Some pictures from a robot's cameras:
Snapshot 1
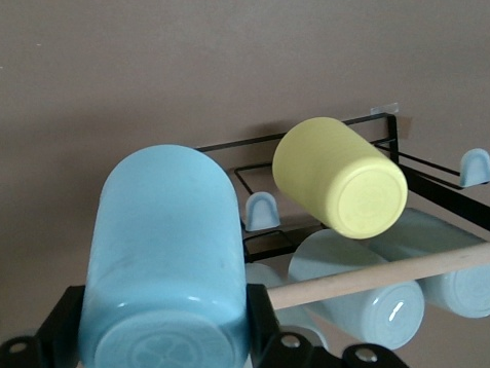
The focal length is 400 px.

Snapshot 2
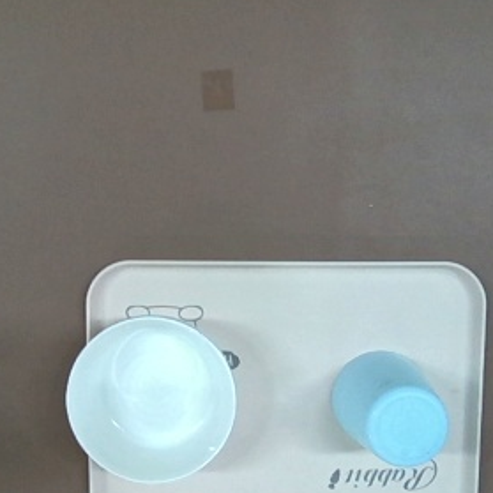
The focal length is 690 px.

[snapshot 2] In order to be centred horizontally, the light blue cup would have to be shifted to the left.
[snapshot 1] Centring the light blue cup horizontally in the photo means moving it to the right.
